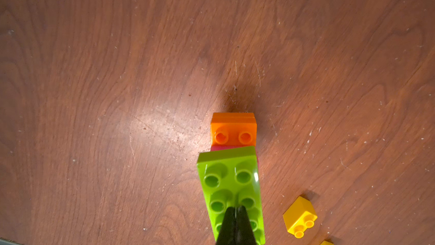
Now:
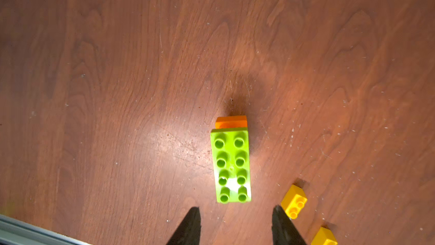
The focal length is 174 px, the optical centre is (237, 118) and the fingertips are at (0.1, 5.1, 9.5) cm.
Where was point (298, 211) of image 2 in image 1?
[304, 229]
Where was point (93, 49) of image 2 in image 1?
out of view
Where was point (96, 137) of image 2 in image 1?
[41, 126]
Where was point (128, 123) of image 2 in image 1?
[87, 108]
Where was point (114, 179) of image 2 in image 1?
[71, 179]
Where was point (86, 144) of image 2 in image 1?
[27, 134]
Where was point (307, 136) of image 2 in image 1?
[326, 142]
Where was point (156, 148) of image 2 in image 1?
[128, 144]
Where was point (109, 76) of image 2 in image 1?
[54, 37]
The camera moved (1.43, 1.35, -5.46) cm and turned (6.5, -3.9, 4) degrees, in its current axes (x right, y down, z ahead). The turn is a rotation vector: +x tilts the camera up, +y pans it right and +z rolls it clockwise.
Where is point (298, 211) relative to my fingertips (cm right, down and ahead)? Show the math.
Match in image 1: (304, 229)
Lens distortion: small
Without the rotation = (304, 229) rotated by (-6.5, 3.9, -4) degrees = (334, 257)
Parallax in y = 257 − 211 = 46 px
Pixels from centre = 257 − 118 = 139 px
Depth = (focal length × move down − pixels from centre × move ahead) / parallax = (174 × 1.35 − 139 × (-5.46)) / 46 = (234.9 − (-758.94)) / 46 = 993.84 / 46 = 21.6 cm
Right of the camera ≈ 7.5 cm
Down from the camera ≈ 10.8 cm
Offset = (right, down, depth) − fingertips = (7.5, 10.8, 21.6) − (0.1, 5.1, 9.5) = (7.4, 5.7, 12.1) cm
Would closing now pinch that exact spot? no
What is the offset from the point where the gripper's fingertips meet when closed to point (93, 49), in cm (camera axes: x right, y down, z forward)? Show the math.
Match in image 1: out of view, so can't triangulate
Depth ≈ 19.6 cm
Right of the camera ≈ -16.3 cm
Down from the camera ≈ -7.3 cm
Offset = (right, down, depth) − fingertips = (-16.3, -7.3, 19.6) − (0.1, 5.1, 9.5) = (-16.4, -12.4, 10.1) cm
Would closing now pinch that exact spot? no
